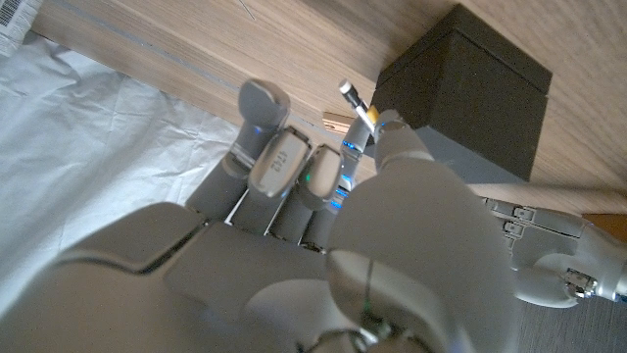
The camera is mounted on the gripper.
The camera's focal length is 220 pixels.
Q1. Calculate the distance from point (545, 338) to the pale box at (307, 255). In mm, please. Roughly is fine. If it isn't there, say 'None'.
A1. None

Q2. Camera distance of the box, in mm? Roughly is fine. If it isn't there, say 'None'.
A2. 133

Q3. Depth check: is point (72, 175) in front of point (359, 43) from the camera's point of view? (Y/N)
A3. N

